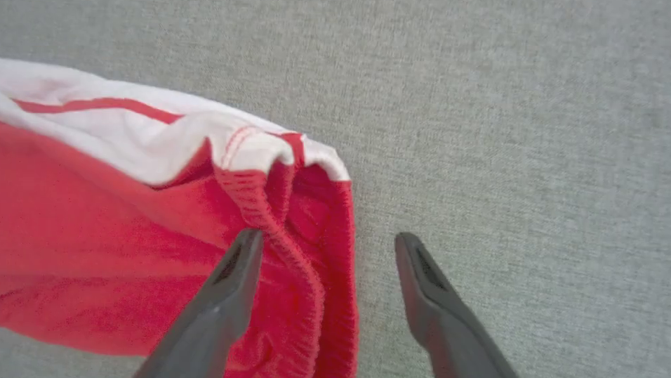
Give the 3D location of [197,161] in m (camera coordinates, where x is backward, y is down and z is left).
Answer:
(-0.119, -0.010, 0.048)

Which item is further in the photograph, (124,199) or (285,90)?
(285,90)

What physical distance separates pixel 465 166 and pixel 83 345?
0.183m

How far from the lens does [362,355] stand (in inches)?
5.39

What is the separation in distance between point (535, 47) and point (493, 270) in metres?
0.096

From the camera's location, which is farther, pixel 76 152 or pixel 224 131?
pixel 76 152

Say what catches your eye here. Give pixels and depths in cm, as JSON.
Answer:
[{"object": "garment", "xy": [42, 237], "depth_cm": 13.8}]

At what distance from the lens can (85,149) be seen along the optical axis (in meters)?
0.136

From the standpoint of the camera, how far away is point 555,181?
14.0 centimetres

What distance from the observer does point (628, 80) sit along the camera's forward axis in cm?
14.7

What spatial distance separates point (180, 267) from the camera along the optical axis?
0.433 ft

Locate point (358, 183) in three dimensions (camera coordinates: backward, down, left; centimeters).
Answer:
(-14.8, -0.2, -1.0)

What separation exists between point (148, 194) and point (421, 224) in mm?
105

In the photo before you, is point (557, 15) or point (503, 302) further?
point (557, 15)

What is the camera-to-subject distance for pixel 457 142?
0.146 m

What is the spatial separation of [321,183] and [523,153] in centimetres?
8.2

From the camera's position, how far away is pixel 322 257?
5.43 inches

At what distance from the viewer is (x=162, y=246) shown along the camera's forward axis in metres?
0.134
